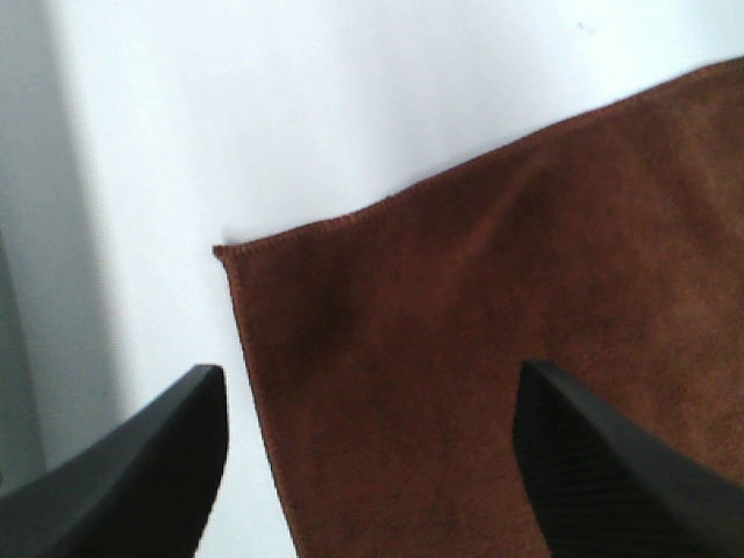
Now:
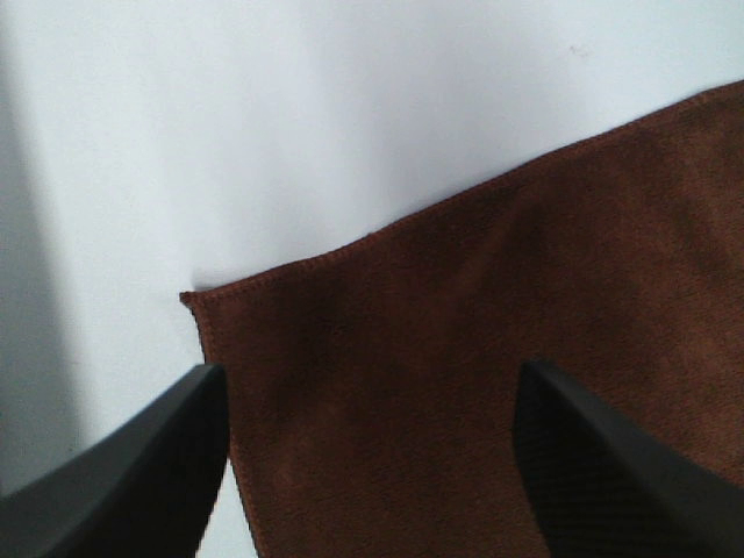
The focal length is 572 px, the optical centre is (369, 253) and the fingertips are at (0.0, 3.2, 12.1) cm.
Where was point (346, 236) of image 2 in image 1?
[365, 199]
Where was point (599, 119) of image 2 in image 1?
[605, 90]
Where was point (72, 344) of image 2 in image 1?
[111, 294]
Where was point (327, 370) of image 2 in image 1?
[346, 322]
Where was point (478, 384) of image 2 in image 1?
[486, 338]
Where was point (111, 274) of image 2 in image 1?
[148, 228]
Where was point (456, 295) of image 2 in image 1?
[467, 254]
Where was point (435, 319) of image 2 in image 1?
[447, 276]
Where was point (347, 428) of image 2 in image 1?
[363, 376]
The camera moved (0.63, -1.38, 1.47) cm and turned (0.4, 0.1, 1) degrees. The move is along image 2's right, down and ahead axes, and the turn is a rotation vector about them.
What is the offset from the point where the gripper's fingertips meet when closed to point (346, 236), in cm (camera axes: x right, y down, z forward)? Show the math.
In image 1: (365, 199)
Lens distortion: small
Without the rotation = (365, 199) rotated by (-0.4, -0.1, -1) degrees = (363, 203)
Shift in y = 203 - 236 = -33 px
Pixels from centre = 203 - 253 = -50 px
Depth = (focal length · move down - pixels from centre · move ahead) / shift = (572 · (-1.38) - (-50) · 1.47) / (-33) = (-789.36 - (-73.5)) / (-33) = -715.86 / (-33) = 21.7 cm
Right of the camera = (x - centre x) · depth / focal length = (346 - 369) · 21.7 / 572 = -0.9 cm
Down from the camera = (y - centre y) · depth / focal length = (236 - 253) · 21.7 / 572 = -0.6 cm
From the fingertips = (right, down, depth) - fingertips = (-0.9, -0.6, 21.7) - (0.0, 3.2, 12.1) = (-0.9, -3.8, 9.6) cm
Is that point where the fingertips would close? no
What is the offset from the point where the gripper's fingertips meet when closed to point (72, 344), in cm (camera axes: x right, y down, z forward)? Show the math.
In image 1: (111, 294)
Lens distortion: small
Without the rotation = (111, 294) rotated by (-0.4, -0.1, -1) degrees = (110, 303)
Shift in y = 303 - 344 = -41 px
Pixels from centre = 303 - 253 = 50 px
Depth = (focal length · move down - pixels from centre · move ahead) / shift = (572 · (-1.38) - 50 · 1.47) / (-41) = (-789.36 - 73.5) / (-41) = -862.86 / (-41) = 21.0 cm
Right of the camera = (x - centre x) · depth / focal length = (72 - 369) · 21.0 / 572 = -10.9 cm
Down from the camera = (y - centre y) · depth / focal length = (344 - 253) · 21.0 / 572 = 3.3 cm
From the fingertips = (right, down, depth) - fingertips = (-10.9, 3.3, 21.0) - (0.0, 3.2, 12.1) = (-10.9, 0.1, 8.9) cm
Is that point where the fingertips would close? no
